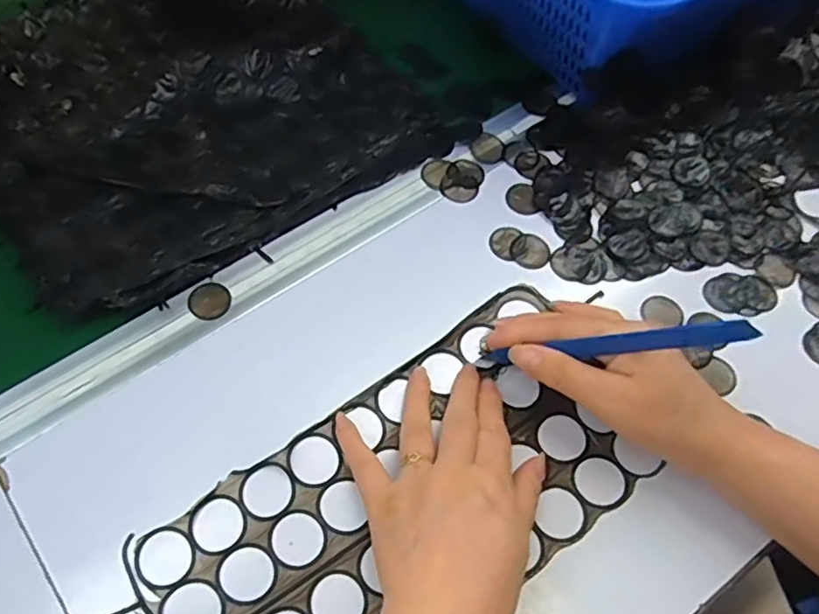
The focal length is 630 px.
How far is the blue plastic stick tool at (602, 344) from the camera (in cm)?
34.5
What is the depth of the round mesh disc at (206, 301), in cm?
42.2
